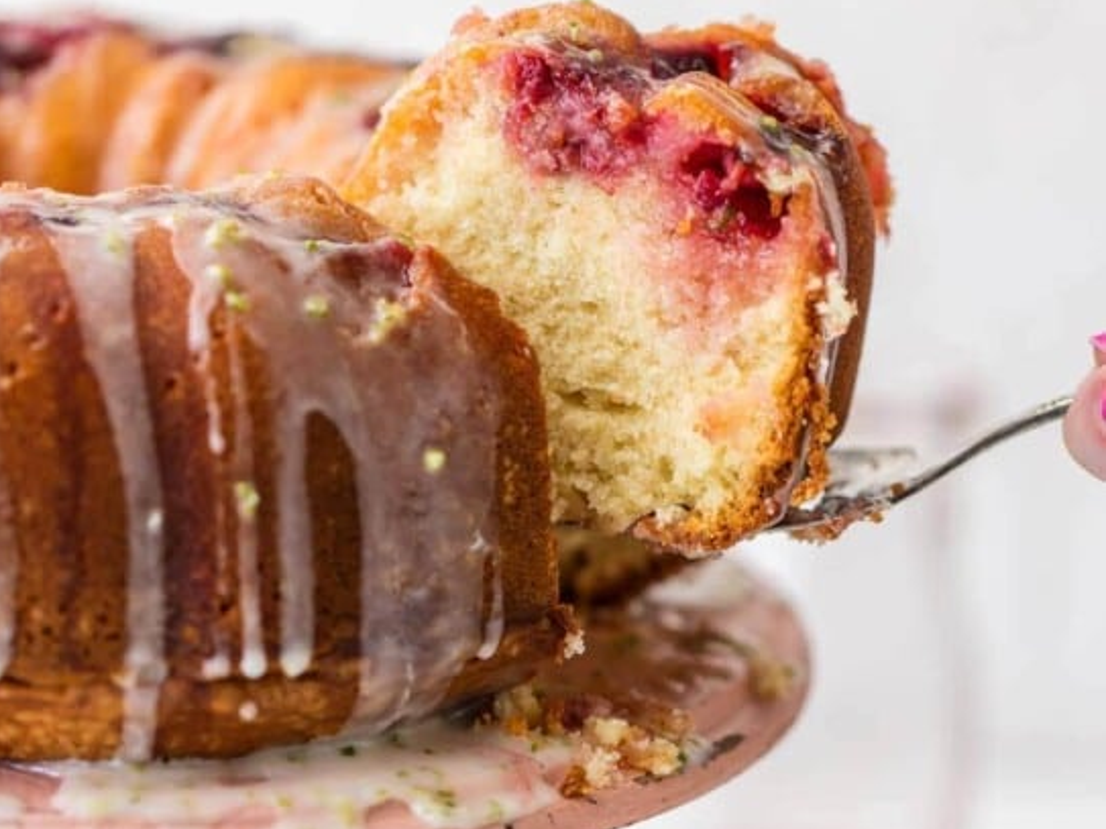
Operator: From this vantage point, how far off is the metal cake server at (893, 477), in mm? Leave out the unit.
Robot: 556
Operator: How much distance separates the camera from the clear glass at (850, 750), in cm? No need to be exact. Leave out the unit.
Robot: 85
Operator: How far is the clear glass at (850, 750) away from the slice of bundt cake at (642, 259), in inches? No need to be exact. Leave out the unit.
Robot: 14
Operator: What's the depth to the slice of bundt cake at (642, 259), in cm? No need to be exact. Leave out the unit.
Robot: 51
